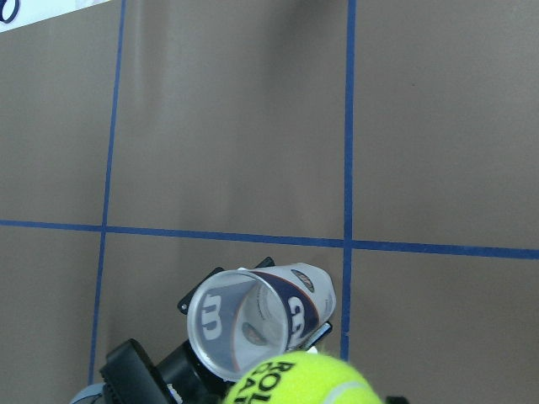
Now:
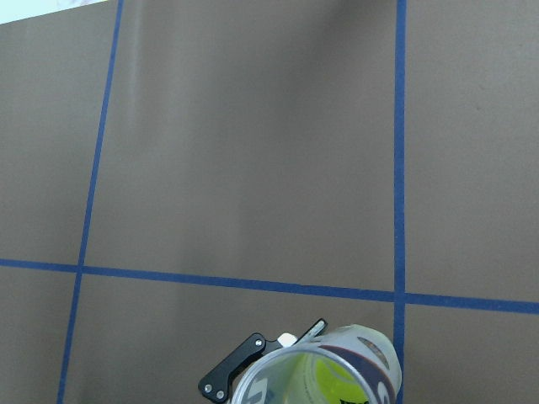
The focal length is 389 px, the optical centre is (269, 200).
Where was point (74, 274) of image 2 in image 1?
[99, 233]
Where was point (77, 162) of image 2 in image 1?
[96, 141]
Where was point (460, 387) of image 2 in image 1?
[391, 312]
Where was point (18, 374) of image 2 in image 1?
[62, 312]
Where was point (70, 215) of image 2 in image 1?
[94, 185]
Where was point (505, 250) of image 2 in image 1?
[430, 203]
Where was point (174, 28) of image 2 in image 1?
[169, 21]
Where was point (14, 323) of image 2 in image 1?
[56, 273]
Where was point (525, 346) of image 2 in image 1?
[442, 279]
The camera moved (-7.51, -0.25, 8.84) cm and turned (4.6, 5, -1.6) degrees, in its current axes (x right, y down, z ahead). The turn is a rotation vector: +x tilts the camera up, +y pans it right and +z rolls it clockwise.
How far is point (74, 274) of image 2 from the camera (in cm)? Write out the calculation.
Same point in image 1: (99, 233)
Lens distortion: small
With the camera's turn undone = (99, 233) rotated by (-4.6, -5, 1.6) degrees = (54, 261)
Disparity in x = 54 - 74 = -20 px
Pixels from centre = 54 - 269 = -215 px
Depth = (focal length × move right - pixels from centre × move ahead) / disparity = (389 × (-7.51) - (-215) × 8.84) / (-20) = (-2921.39 - (-1900.6)) / (-20) = -1020.79 / (-20) = 51.0 cm
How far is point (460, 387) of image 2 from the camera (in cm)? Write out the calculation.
Same point in image 1: (391, 312)
Lens distortion: small
With the camera's turn undone = (391, 312) rotated by (-4.6, -5, 1.6) degrees = (354, 347)
Disparity in x = 354 - 460 = -106 px
Pixels from centre = 354 - 269 = 85 px
Depth = (focal length × move right - pixels from centre × move ahead) / disparity = (389 × (-7.51) - 85 × 8.84) / (-106) = (-2921.39 - 751.4) / (-106) = -3672.79 / (-106) = 34.6 cm
